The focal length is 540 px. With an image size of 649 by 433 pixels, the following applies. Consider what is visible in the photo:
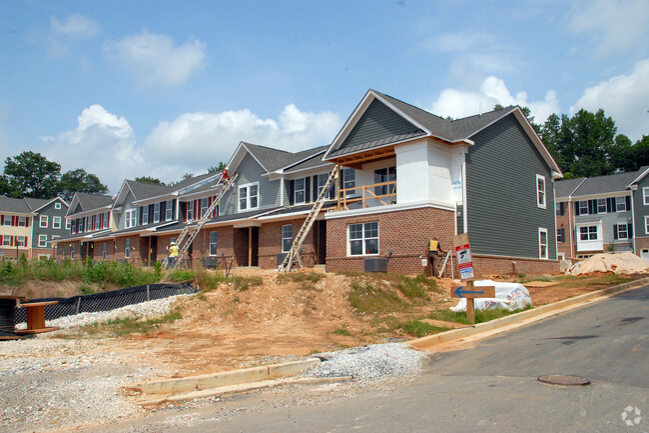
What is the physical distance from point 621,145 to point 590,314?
76.7 metres

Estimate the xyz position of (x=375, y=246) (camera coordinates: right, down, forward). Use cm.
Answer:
(239, 139, 2528)

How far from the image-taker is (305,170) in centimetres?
3139

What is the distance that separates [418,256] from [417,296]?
16.0ft

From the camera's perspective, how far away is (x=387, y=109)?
26125 mm

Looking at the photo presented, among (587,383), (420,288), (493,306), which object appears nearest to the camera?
(587,383)

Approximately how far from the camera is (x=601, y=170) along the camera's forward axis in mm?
75938

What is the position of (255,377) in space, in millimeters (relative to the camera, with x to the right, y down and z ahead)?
(-1069, 2475, 8375)

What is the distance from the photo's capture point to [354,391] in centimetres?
770

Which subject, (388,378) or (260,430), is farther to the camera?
(388,378)

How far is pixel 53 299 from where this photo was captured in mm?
14617

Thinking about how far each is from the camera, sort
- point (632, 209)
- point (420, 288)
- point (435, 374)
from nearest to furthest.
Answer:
point (435, 374), point (420, 288), point (632, 209)

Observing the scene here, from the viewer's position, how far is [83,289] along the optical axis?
17641 mm

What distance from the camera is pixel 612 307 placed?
48.7ft

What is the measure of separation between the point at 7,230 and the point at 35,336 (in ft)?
222

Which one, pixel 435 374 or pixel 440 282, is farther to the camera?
pixel 440 282

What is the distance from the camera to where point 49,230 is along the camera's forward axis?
2916 inches

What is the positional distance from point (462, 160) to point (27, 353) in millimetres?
19496

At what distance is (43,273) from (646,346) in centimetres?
1758

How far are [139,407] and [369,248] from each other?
19127mm

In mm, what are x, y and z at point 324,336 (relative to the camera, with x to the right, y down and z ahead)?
(-12, 2847, 12922)

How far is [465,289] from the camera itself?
1323 cm

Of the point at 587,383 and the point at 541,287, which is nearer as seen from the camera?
the point at 587,383
